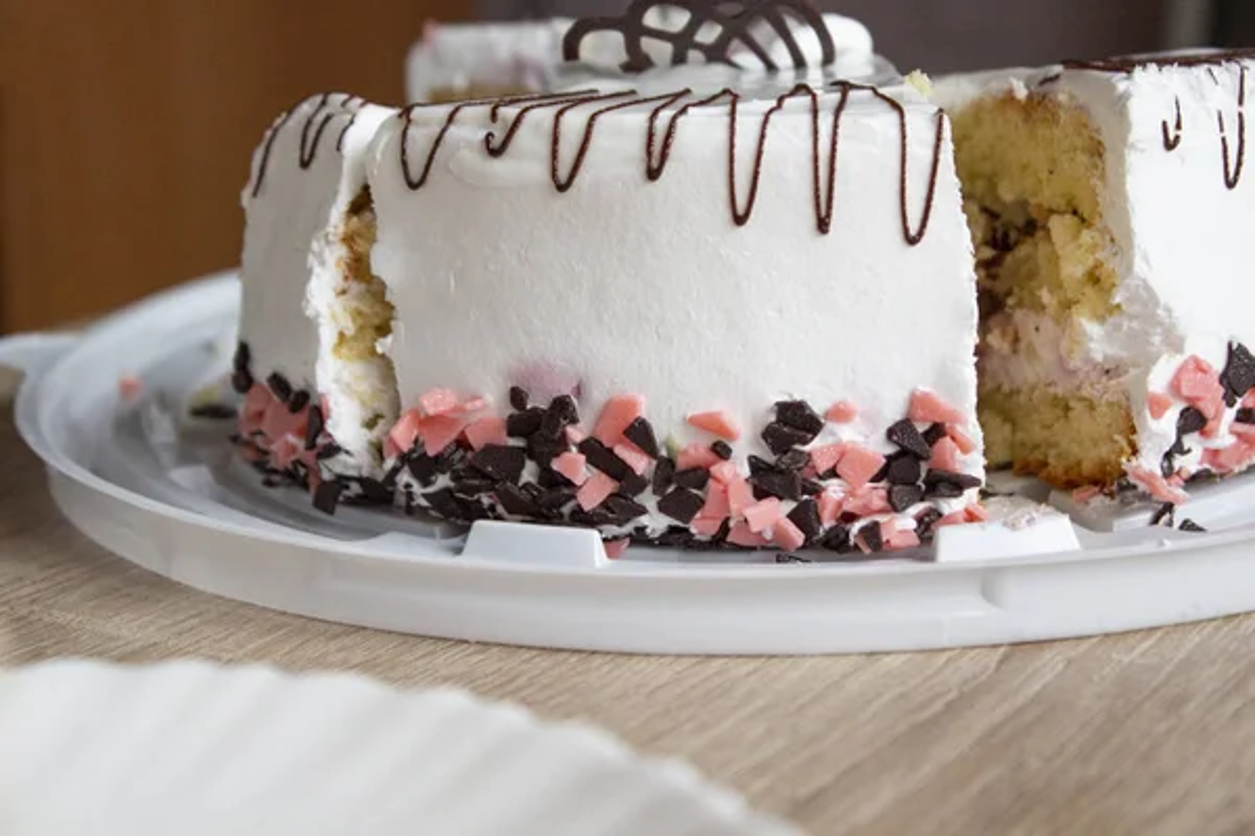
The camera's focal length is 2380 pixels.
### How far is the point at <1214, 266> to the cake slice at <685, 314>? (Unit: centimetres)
10.6 cm

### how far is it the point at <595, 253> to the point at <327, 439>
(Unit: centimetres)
6.8 cm

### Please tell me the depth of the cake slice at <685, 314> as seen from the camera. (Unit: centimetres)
43.1 cm

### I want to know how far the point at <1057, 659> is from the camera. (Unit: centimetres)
40.5 cm

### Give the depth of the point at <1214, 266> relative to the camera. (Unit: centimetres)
45.7 cm

